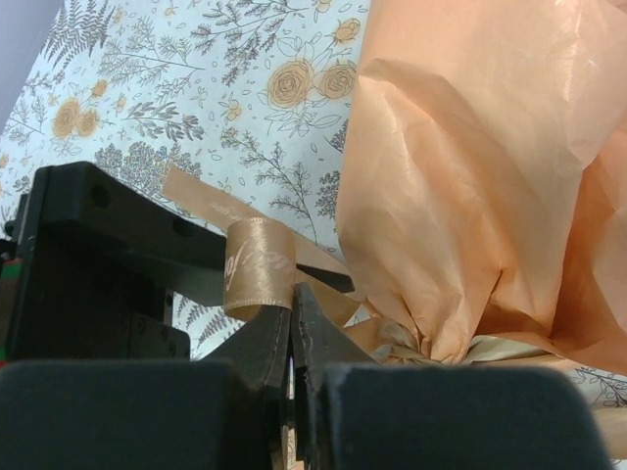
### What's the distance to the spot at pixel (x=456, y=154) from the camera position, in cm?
16.7 centimeters.

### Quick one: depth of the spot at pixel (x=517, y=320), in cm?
17.8 centimeters.

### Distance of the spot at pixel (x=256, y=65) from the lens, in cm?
34.0 centimeters.

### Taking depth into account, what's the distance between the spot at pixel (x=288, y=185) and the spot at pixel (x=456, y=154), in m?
0.155 meters.

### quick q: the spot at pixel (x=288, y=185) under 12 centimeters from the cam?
No.

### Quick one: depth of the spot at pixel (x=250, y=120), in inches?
13.0 inches.

